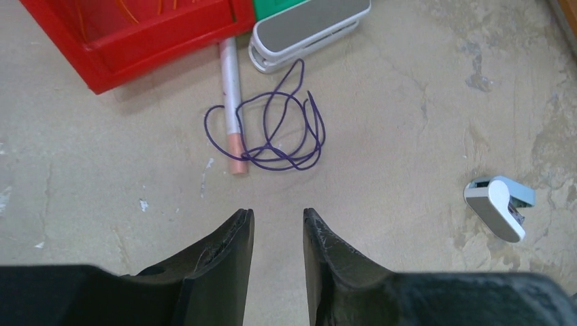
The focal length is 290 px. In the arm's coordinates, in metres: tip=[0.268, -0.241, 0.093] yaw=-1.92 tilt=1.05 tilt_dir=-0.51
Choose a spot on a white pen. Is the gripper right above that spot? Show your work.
White pen: pixel (227, 45)
Where the gripper would land: (253, 217)
Gap right in the image ≈ -0.027 m
Gap up in the image ≈ 0.131 m
Image right, in the arm's axes = (cos(yaw), sin(yaw)) = (cos(-1.92), sin(-1.92)) = (-0.342, -0.940)
Image up, in the arm's axes = (-sin(yaw), cos(yaw)) = (0.940, -0.342)
Move = gap right × image right + gap up × image up = -0.027 × (-0.342, -0.940) + 0.131 × (0.940, -0.342) = (0.132, -0.019) m
Target = tip + move = (0.268, -0.241) + (0.132, -0.019) = (0.400, -0.260) m
Length of the move = √(0.132² + (-0.019)²) = 0.133 m
Lined up (within 0.02 m)? 0.133 ≥ 0.02, so no
